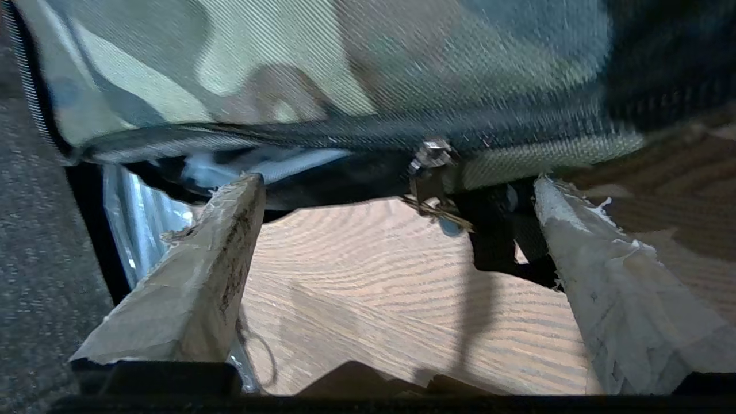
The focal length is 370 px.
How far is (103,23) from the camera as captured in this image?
0.157 meters

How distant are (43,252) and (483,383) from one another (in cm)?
52.5

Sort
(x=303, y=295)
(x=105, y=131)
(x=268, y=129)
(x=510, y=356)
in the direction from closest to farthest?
(x=268, y=129) → (x=105, y=131) → (x=510, y=356) → (x=303, y=295)

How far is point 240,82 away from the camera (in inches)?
5.32

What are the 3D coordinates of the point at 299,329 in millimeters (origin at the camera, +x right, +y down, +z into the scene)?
(-85, 146, 453)

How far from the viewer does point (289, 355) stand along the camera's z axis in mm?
488

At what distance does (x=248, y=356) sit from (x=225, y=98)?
1.656ft

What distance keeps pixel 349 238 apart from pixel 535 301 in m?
0.170

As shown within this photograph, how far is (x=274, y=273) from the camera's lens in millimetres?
446

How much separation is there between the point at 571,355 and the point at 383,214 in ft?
0.578

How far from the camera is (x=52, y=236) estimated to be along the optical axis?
1.502 feet

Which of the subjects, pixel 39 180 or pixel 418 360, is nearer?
pixel 418 360

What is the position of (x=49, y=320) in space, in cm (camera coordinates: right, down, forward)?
(-40.3, 13.9, 46.3)

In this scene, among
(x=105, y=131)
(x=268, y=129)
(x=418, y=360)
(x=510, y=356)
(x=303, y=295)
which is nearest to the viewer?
(x=268, y=129)

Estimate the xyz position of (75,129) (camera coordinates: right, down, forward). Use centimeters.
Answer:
(-16.1, -4.4, 20.1)

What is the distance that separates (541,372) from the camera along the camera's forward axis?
0.923ft

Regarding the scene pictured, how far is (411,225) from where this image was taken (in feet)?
1.020

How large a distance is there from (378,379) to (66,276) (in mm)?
417

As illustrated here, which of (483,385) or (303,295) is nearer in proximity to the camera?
(483,385)

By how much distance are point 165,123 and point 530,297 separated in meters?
0.253

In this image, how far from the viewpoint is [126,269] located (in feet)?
1.722

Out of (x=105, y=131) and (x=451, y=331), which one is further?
(x=451, y=331)

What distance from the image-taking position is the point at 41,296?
45.5cm
